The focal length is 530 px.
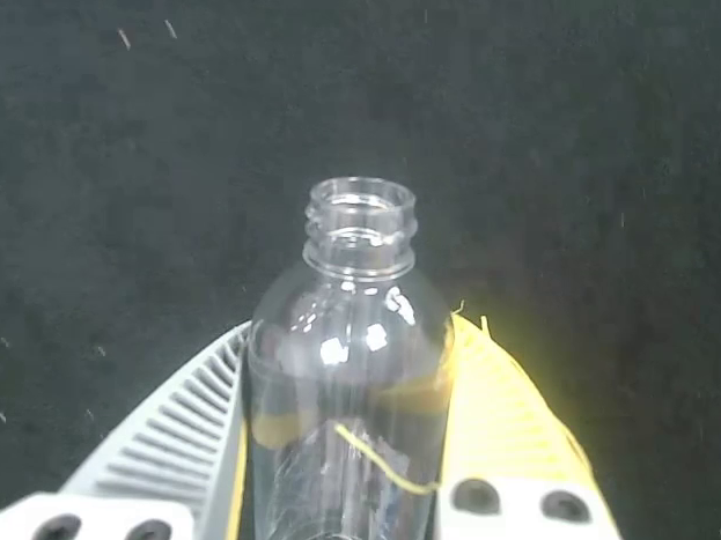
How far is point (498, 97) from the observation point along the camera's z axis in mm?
194

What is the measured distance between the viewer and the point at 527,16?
0.641 ft

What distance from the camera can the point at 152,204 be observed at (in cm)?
18.3

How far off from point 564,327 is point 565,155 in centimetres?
6.3

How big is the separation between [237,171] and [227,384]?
0.101 meters

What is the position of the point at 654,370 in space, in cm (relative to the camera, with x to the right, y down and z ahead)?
(10.8, 3.7, 19.8)

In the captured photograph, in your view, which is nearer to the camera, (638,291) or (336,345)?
(336,345)

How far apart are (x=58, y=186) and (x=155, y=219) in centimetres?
3.5

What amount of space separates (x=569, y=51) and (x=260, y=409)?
0.564 feet

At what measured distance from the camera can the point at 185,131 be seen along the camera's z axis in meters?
0.184

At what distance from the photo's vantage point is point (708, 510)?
0.657 feet

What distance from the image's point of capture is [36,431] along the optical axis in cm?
17.9

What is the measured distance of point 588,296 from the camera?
0.196 meters

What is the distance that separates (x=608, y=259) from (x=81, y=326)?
0.189 m

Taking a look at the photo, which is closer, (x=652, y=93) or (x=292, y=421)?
(x=292, y=421)

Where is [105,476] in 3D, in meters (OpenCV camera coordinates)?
(-0.039, 0.032, 0.081)

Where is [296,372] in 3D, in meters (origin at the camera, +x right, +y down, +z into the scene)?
(-0.012, 0.020, 0.101)

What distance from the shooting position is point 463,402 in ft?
0.337

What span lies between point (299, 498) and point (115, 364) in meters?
0.105

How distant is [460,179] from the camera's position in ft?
0.630
